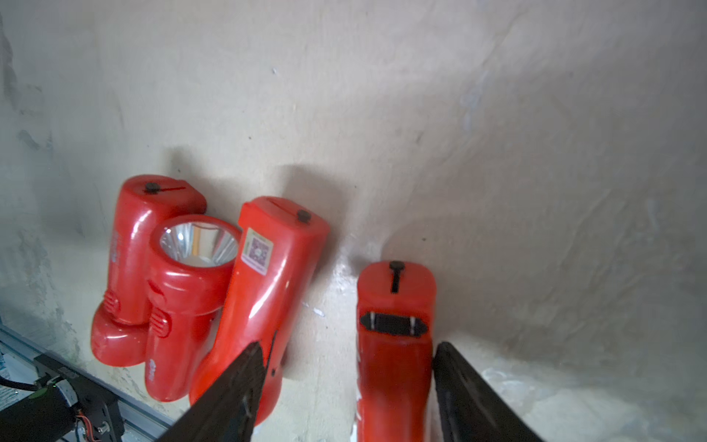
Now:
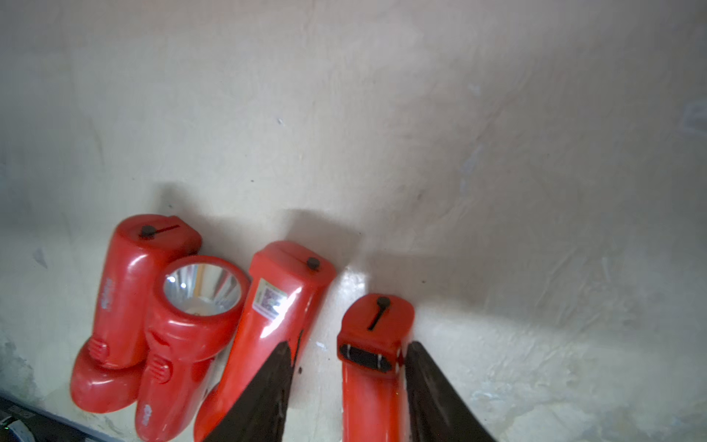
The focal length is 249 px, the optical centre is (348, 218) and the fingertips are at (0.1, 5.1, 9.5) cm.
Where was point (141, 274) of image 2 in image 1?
[144, 228]
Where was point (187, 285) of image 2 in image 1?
[186, 241]
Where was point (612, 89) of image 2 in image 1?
out of view
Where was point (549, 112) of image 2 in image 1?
[572, 21]
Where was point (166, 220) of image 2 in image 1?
[173, 181]
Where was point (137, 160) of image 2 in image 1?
[150, 126]
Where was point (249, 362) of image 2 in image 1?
[240, 317]
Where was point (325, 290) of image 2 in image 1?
[317, 243]
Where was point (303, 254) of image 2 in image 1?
[294, 207]
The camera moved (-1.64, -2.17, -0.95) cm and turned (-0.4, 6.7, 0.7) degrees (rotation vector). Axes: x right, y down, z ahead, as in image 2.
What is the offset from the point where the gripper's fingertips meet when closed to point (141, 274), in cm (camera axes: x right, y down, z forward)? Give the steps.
Match in image 1: (144, 228)
Lens distortion: small
Without the rotation = (144, 228) rotated by (0.4, -6.7, -0.7) degrees = (90, 230)
Shift in x = 90 - 141 = -51 px
Pixels from centre = 90 - 348 = -258 px
Depth = (focal length × move right - pixels from centre × move ahead) / shift = (249 × (-1.64) - (-258) × (-0.95)) / (-51) = (-408.36 - 245.1) / (-51) = -653.46 / (-51) = 12.8 cm
Right of the camera ≈ -10.7 cm
Down from the camera ≈ 2.7 cm
Offset = (right, down, depth) - fingertips = (-10.7, 2.7, 12.8) - (0.1, 5.1, 9.5) = (-10.8, -2.4, 3.3) cm
Between the fingers? no
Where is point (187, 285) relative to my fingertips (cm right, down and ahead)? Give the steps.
Match in image 1: (186, 241)
Lens distortion: small
Without the rotation = (186, 241) rotated by (0.4, -6.7, -0.7) degrees = (141, 244)
Shift in x = 141 - 187 = -46 px
Pixels from centre = 141 - 348 = -207 px
Depth = (focal length × move right - pixels from centre × move ahead) / shift = (249 × (-1.64) - (-207) × (-0.95)) / (-46) = (-408.36 - 196.65) / (-46) = -605.01 / (-46) = 13.2 cm
Right of the camera ≈ -8.6 cm
Down from the camera ≈ 3.3 cm
Offset = (right, down, depth) - fingertips = (-8.6, 3.3, 13.2) - (0.1, 5.1, 9.5) = (-8.7, -1.8, 3.7) cm
Between the fingers? no
